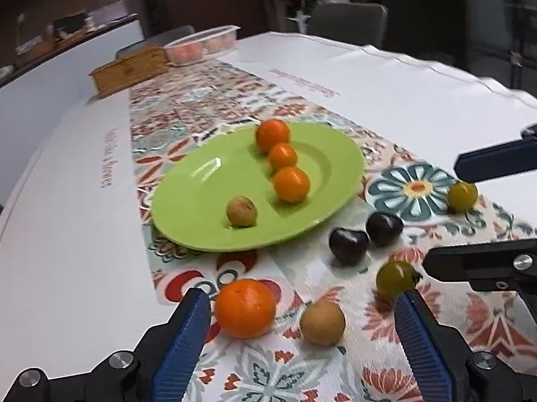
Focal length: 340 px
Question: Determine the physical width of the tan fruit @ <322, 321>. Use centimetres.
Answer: 2.8 cm

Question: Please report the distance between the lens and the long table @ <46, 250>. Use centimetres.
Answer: 33.1 cm

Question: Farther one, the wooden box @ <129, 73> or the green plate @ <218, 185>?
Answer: The wooden box

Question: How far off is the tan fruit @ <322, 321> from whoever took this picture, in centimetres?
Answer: 19.1 cm

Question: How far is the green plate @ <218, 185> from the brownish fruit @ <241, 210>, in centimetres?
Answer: 8.8 cm

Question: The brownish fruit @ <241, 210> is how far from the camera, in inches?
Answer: 11.1 in

